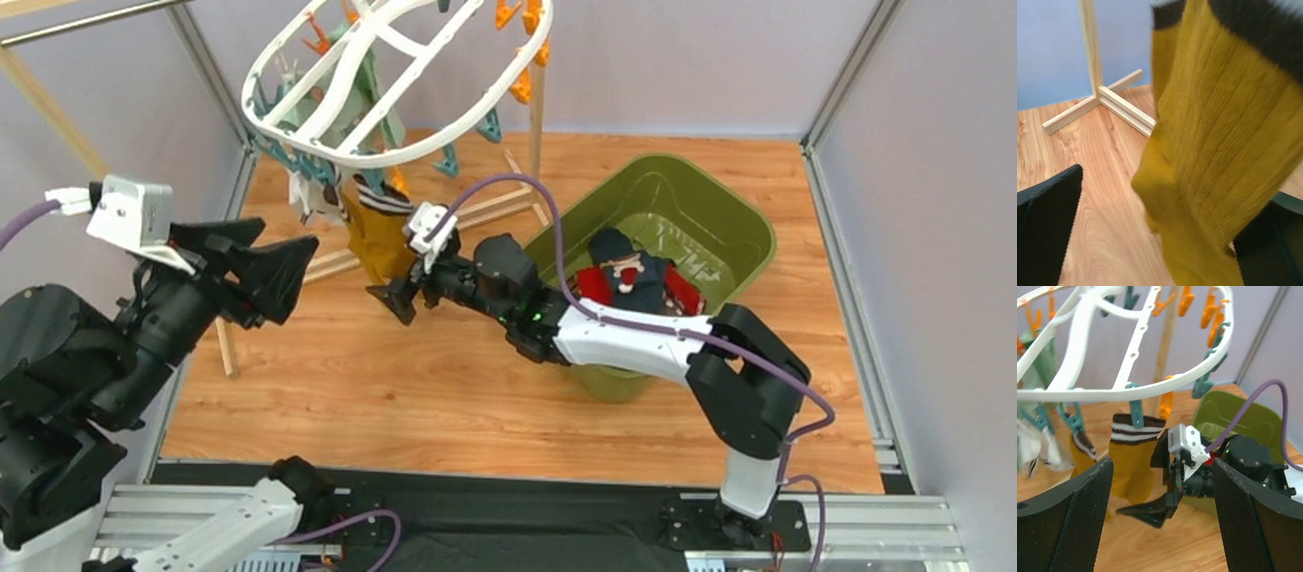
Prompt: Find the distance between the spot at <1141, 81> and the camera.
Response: Depth: 22.9 inches.

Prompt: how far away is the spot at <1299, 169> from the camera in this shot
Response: I'd estimate 17.8 inches.

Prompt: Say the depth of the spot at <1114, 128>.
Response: Maybe 18.6 inches.

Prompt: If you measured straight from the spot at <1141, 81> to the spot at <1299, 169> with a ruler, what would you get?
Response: 15.7 inches

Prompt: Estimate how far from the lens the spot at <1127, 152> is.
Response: About 17.2 inches.

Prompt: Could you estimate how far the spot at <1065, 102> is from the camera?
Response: Looks like 20.0 inches.

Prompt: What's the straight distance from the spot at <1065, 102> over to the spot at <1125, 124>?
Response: The distance is about 6.1 inches.

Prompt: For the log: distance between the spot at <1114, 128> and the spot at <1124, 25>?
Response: 8.8 inches

